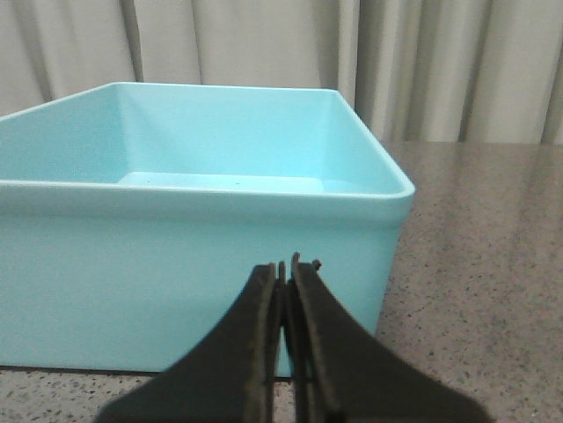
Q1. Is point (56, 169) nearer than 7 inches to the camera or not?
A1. Nope.

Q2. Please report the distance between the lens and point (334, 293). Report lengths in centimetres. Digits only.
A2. 20

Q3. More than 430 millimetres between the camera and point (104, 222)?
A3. Nope.

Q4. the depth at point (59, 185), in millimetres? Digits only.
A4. 173

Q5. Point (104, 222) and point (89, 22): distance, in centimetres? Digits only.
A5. 52

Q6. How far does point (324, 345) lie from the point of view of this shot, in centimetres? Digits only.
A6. 7

